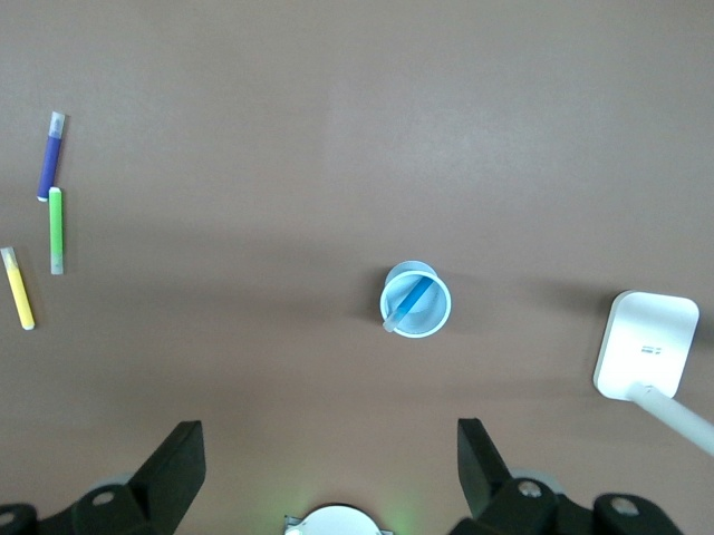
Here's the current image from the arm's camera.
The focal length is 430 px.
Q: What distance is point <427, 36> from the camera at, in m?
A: ~0.575 m.
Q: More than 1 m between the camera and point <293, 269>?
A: No.
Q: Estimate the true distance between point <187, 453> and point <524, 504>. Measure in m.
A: ~0.099 m.
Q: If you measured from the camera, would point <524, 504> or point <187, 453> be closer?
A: Point <524, 504>.
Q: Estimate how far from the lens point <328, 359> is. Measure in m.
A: ~0.675 m.
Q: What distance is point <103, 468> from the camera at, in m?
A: ~0.737 m.
